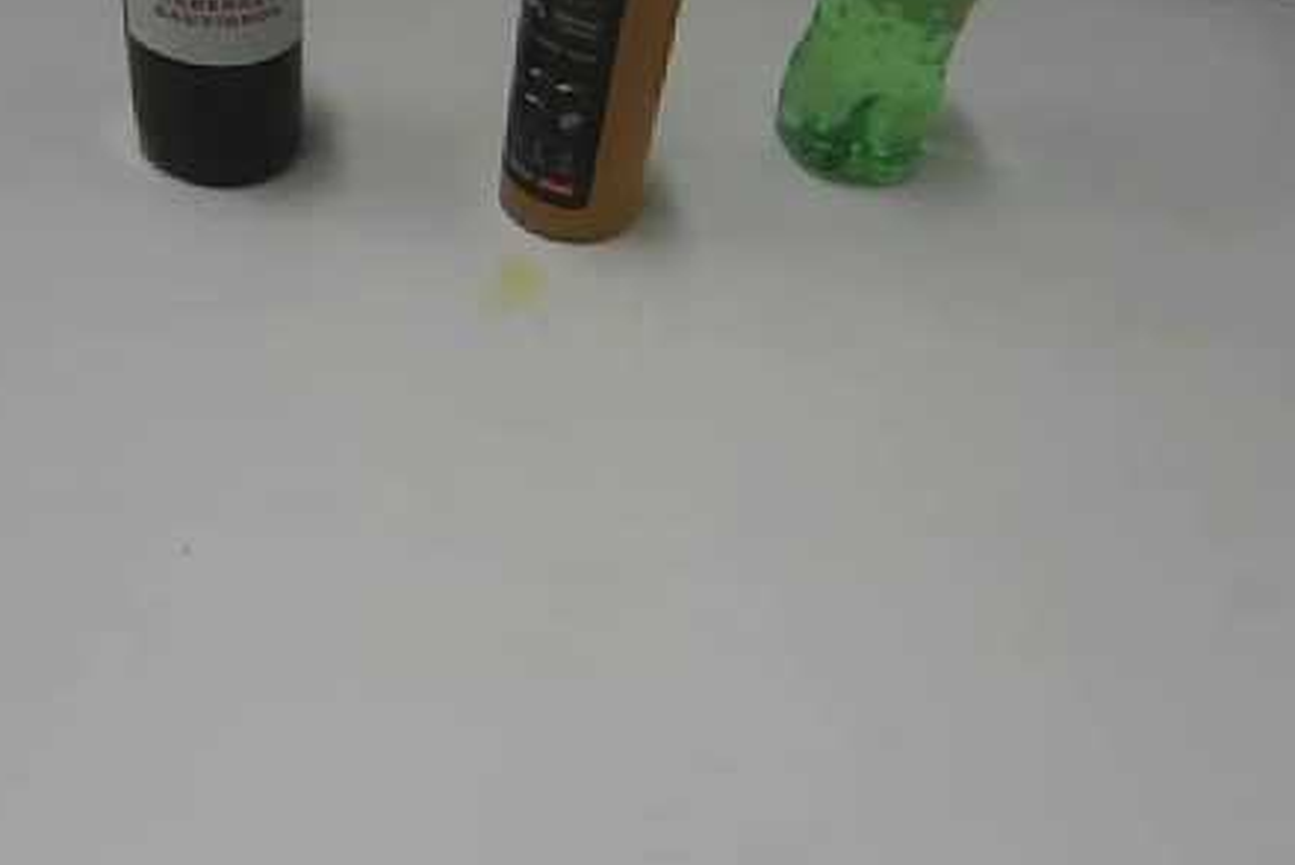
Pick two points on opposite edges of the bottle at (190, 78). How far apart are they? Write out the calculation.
Actual span ≈ 5.7 cm
Edges: (131, 78), (299, 78)
Apparent span = 299 − 131 = 168 px
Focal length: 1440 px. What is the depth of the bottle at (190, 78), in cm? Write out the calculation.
Depth = focal length × actual span ÷ apparent span = 1440 × 5.7 ÷ 168 = 48.9 cm
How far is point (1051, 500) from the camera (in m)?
0.47
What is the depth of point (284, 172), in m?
0.54
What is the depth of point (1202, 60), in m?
0.65
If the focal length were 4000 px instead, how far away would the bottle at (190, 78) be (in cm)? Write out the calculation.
Depth = focal length × actual span ÷ apparent span = 4000 × 5.7 ÷ 168 = 135.7 cm
